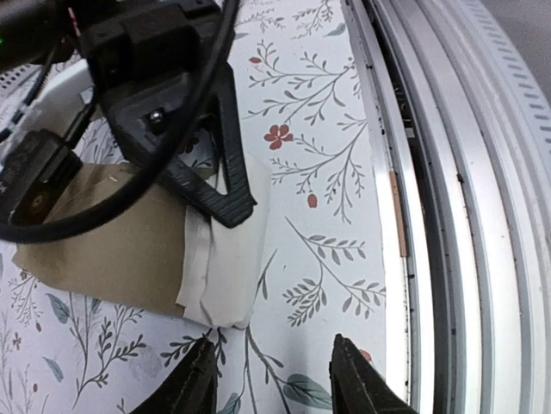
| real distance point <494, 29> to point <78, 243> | 40 centimeters |
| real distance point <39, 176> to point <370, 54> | 23 centimeters |
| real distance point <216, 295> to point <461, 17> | 32 centimeters |
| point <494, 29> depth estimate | 20 centimeters |
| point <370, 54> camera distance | 20 centimeters |
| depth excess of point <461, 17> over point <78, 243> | 4 centimeters |
